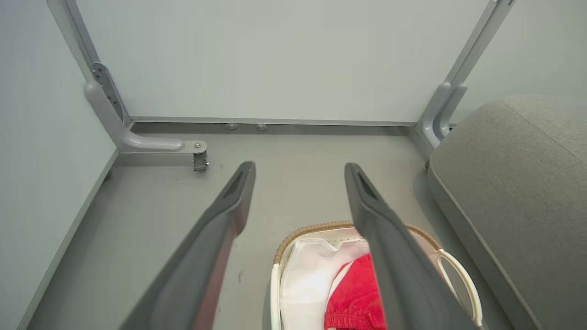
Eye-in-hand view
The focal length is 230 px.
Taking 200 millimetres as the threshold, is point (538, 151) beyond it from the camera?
Yes.
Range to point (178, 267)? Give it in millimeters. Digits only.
61
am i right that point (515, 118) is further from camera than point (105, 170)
No.
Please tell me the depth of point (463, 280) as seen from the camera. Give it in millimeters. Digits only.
335
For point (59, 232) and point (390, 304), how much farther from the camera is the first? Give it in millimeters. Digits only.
300
